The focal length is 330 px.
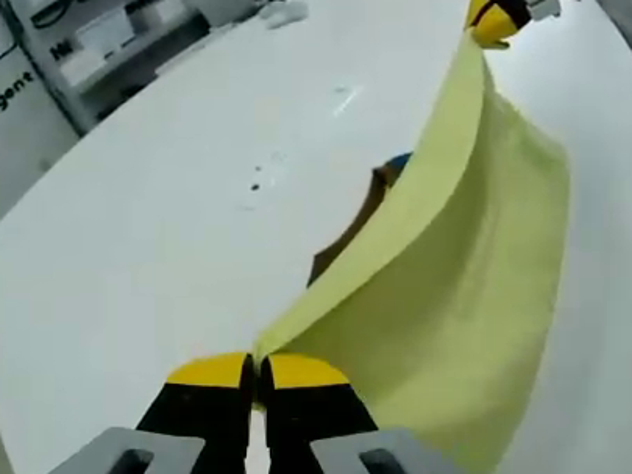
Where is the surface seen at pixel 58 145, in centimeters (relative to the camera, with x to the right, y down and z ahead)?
(-180.3, -61.5, 175.8)

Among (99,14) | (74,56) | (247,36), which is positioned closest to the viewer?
(247,36)

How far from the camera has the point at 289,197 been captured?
0.370m

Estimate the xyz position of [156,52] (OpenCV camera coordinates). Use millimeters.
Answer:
(-1170, -1396, 2011)

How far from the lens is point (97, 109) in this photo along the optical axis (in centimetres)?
183.4

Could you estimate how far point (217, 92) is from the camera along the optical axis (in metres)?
0.593

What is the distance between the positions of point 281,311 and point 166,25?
2.133 m

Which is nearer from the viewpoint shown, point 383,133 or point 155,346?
point 155,346

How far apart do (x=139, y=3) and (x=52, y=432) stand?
9.080 feet

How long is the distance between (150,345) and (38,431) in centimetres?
19.4

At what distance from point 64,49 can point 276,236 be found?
239.7 centimetres

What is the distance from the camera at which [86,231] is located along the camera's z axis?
416 mm

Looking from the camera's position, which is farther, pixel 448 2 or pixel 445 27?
pixel 448 2

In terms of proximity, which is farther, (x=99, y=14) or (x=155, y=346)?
(x=99, y=14)

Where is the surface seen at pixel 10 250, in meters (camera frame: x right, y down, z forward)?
(-0.589, 0.047, 0.443)

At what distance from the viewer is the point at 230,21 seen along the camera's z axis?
67.30 inches

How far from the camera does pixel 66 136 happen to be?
1782 mm

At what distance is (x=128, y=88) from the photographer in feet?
6.429

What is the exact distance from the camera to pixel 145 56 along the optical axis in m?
1.956

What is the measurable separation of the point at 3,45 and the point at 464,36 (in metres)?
2.515

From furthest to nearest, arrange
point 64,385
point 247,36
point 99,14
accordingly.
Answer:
point 99,14, point 247,36, point 64,385

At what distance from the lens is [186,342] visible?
0.281m

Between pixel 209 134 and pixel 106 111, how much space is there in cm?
204.8
